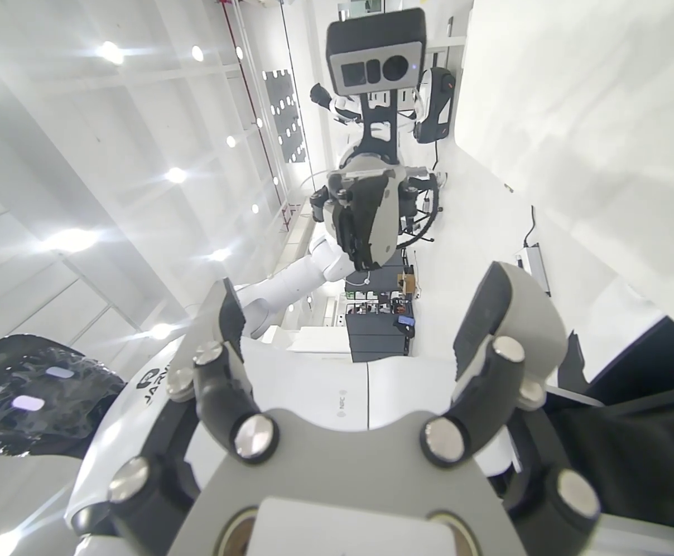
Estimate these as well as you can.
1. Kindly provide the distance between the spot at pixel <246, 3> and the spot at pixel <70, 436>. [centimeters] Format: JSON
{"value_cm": 931.2}
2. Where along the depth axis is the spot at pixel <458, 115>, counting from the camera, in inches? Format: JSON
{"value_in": 20.4}
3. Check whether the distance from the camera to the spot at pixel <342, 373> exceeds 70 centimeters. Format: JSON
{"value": false}
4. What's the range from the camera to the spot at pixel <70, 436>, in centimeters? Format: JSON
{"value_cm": 45.9}
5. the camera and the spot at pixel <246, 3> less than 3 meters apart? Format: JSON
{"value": false}
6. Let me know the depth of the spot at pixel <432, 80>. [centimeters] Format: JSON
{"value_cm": 225.7}
